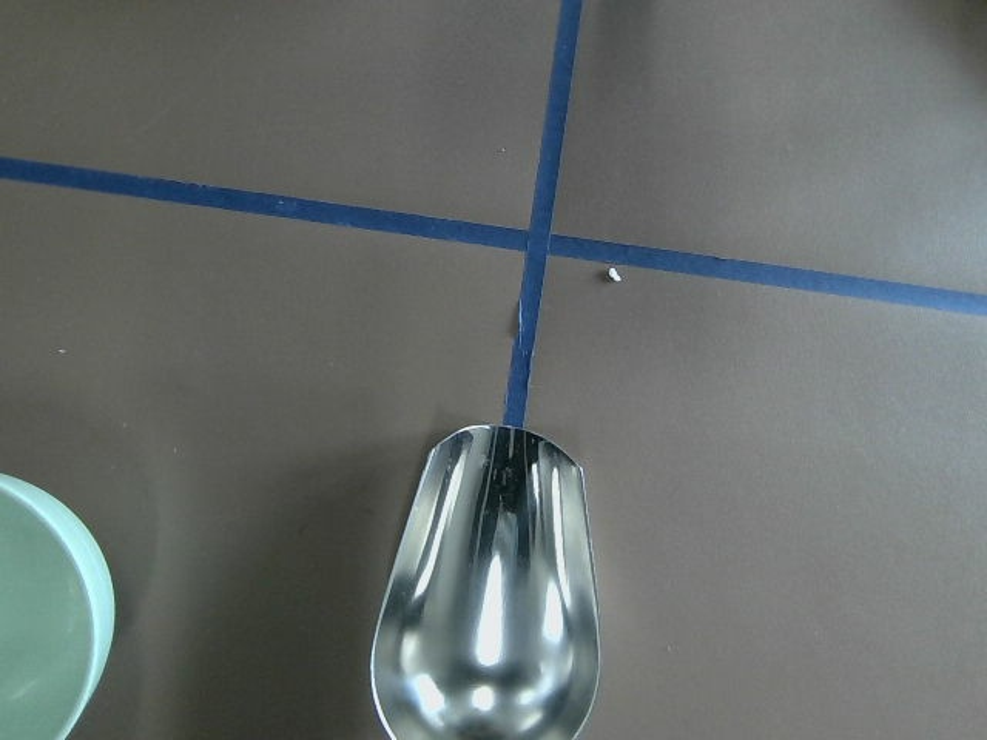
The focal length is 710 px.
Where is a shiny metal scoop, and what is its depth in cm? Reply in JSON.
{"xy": [488, 628], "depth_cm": 32.0}
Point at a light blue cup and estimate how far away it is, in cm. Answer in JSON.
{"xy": [56, 589], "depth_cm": 33.1}
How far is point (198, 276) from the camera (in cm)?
33.8
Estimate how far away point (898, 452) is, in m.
0.351
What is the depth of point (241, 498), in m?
0.338
